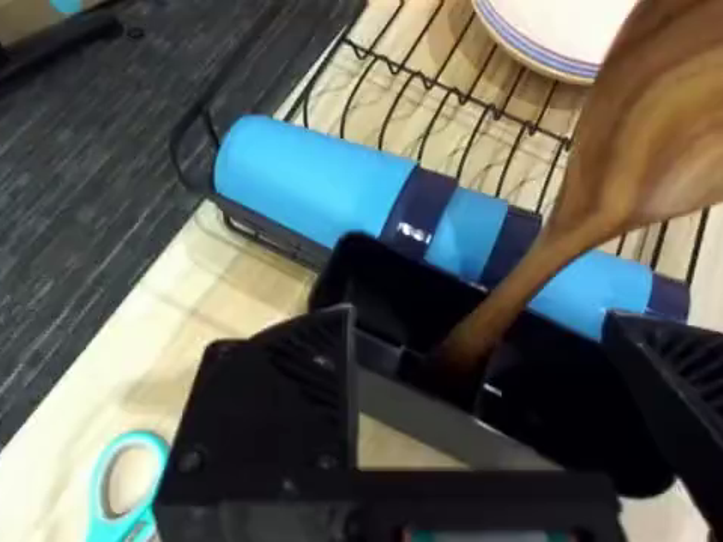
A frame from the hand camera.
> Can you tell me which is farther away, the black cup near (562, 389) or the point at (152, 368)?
Probably the point at (152, 368).
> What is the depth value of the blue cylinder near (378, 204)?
The camera is 0.280 metres from the blue cylinder near (378, 204).
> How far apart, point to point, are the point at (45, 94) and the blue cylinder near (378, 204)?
About 1.300 metres, straight-line.
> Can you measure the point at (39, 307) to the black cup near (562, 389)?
1.103 metres
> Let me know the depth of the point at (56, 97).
1.276 metres, roughly.
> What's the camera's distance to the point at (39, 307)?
Depth: 1.091 metres.
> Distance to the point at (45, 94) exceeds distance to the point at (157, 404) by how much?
Looks like 0.955 metres.
